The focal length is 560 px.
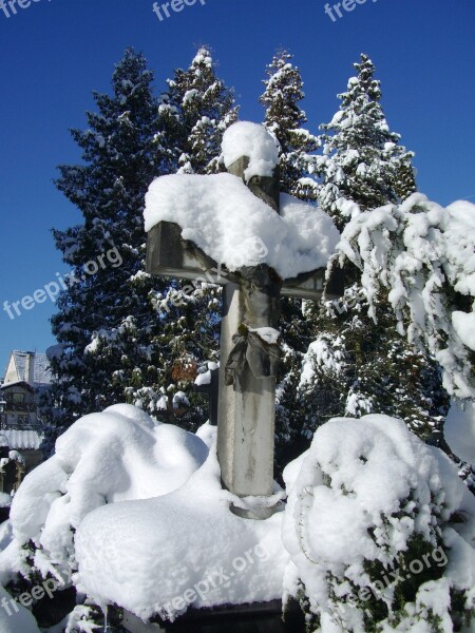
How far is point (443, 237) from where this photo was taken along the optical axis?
2594 millimetres

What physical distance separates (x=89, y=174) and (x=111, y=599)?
18.9 metres

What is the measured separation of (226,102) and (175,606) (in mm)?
20327

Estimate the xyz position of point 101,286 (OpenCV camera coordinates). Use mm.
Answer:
(-4646, -1030, 19109)

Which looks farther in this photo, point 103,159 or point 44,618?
point 103,159

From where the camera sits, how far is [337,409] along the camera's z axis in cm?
1477

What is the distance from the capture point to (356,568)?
2223 mm

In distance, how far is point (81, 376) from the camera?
1783 centimetres

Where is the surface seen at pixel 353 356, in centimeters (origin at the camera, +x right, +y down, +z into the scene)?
(278, 95, 1342)

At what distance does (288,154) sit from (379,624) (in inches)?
606

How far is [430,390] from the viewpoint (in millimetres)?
13992

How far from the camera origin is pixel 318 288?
4004mm

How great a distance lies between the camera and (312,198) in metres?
16.0

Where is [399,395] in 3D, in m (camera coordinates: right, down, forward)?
(3.74, 1.81, 12.87)

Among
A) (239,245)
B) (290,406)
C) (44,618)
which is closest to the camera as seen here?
(239,245)

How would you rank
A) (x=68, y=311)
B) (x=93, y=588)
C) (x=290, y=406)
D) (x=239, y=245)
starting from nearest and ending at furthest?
(x=93, y=588)
(x=239, y=245)
(x=290, y=406)
(x=68, y=311)

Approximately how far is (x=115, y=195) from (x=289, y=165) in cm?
658

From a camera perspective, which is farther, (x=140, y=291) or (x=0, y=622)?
(x=140, y=291)

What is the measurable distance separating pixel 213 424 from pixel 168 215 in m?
3.72

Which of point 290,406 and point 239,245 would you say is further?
point 290,406

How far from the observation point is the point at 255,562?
296 centimetres

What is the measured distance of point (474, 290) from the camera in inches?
95.7

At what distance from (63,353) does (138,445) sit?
14.0 meters
